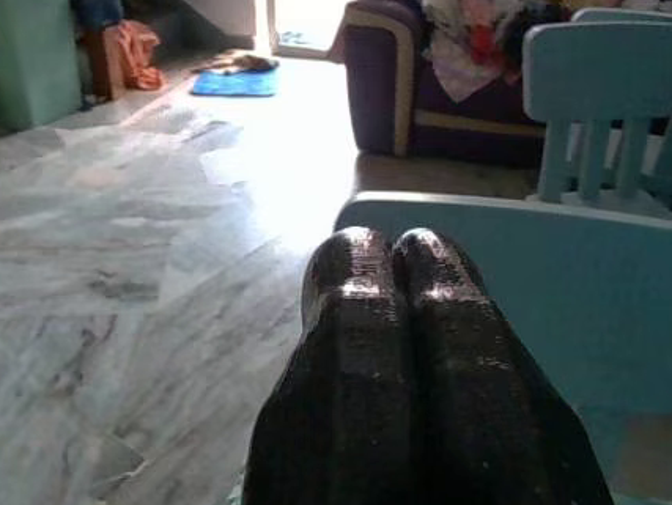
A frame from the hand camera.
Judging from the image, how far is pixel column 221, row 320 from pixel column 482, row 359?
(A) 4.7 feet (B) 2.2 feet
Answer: (A)
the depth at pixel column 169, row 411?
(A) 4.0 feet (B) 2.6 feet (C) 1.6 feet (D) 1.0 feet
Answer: (A)
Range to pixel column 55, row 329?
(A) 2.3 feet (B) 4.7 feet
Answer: (B)
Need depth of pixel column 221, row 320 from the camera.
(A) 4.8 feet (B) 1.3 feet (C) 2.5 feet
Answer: (A)
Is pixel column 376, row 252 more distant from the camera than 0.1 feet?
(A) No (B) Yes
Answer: (B)
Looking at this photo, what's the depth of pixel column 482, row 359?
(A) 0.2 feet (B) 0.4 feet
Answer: (A)
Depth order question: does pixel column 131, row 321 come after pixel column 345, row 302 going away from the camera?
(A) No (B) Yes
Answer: (B)
